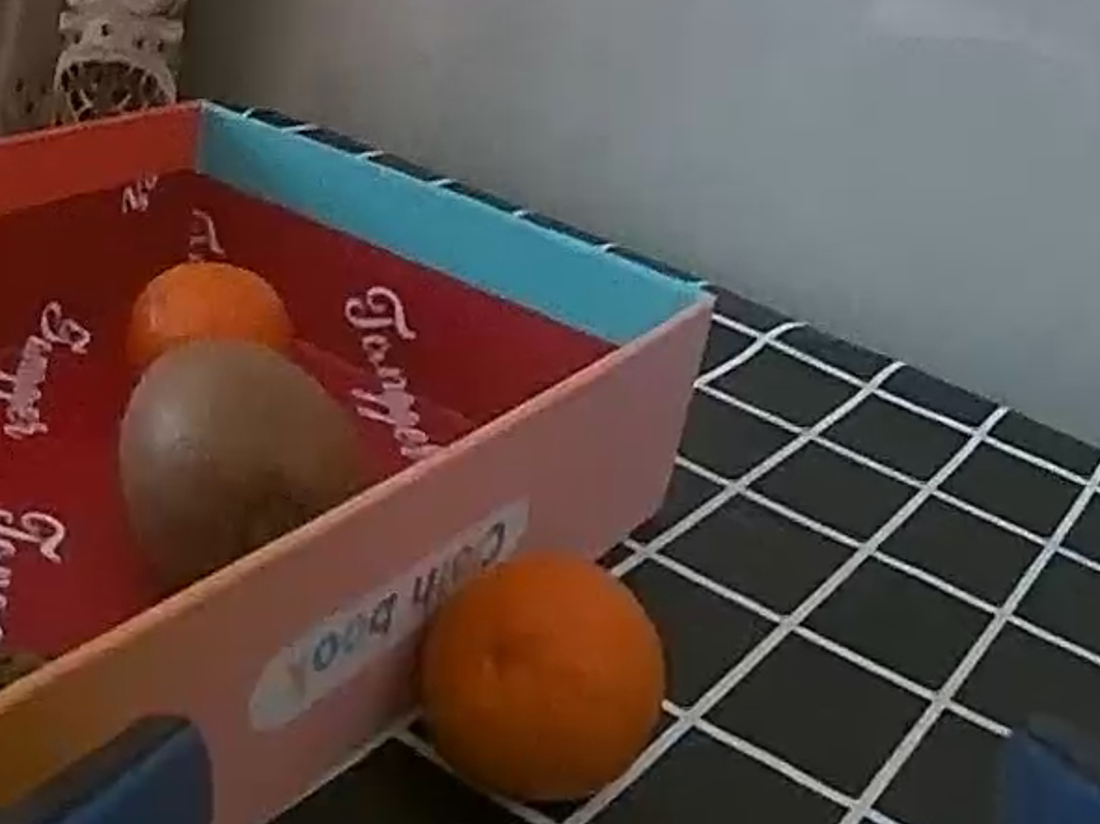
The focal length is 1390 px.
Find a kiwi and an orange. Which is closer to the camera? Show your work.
Kiwi: pixel (241, 450), depth ≈ 25.4 cm
Orange: pixel (541, 660), depth ≈ 23.0 cm
Depths: 23.0 < 25.4
Answer: orange
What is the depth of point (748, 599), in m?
0.324
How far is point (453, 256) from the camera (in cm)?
35.5
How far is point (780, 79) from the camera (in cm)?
50.8
